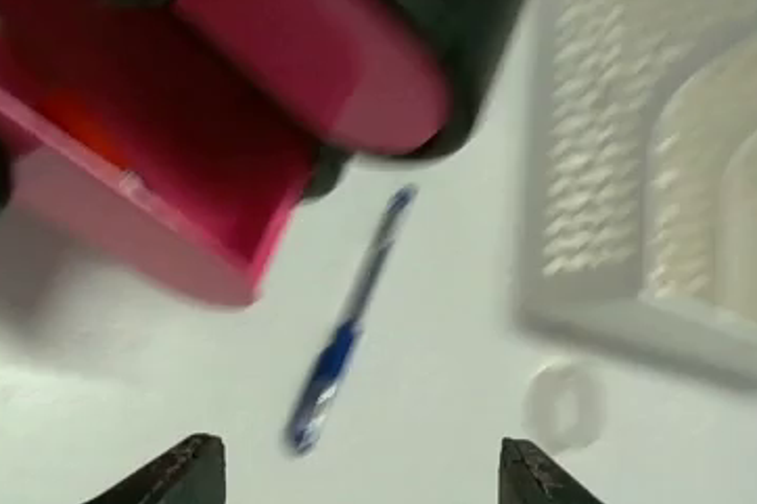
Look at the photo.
How long is a straight line from the fingertips to the blue pen? Roughly is fine.

25 centimetres

